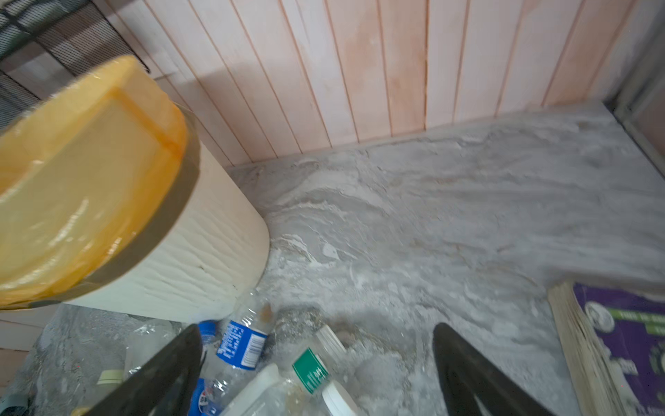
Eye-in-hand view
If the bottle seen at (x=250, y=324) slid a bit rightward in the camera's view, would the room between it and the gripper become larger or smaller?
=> Smaller
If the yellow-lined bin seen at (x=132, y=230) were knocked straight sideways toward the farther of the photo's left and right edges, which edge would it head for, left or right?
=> Right
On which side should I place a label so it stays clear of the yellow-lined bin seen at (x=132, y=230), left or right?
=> Right
